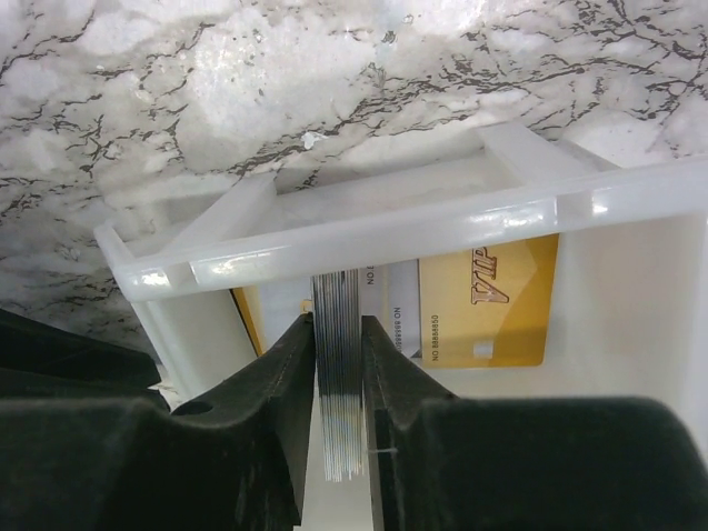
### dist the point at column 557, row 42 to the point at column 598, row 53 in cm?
1.5

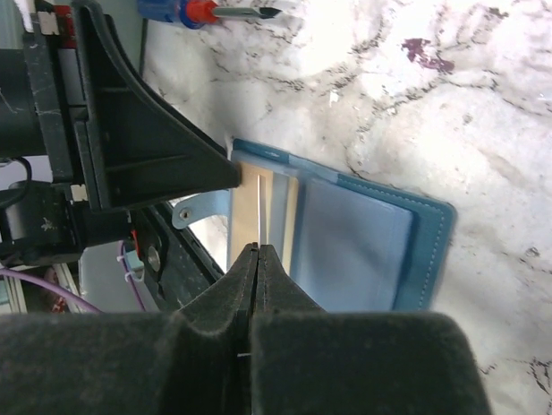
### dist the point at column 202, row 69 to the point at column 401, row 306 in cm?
22.3

